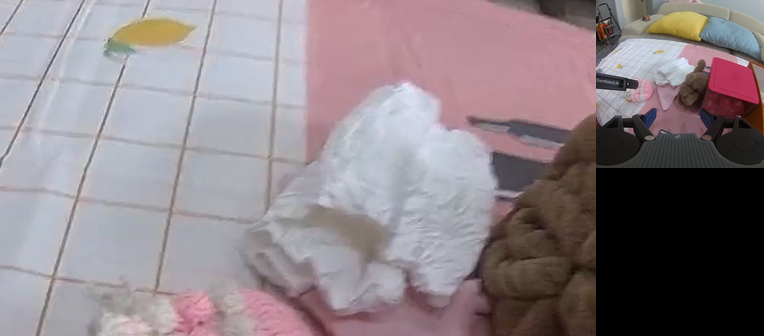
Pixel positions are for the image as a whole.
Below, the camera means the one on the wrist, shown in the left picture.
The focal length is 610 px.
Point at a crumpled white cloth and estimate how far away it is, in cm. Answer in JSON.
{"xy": [375, 214], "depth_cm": 25.7}
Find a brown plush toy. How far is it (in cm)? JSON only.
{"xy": [591, 270], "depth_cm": 22.2}
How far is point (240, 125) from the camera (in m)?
0.350
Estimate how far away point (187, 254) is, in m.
0.289
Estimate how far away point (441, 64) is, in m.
0.424
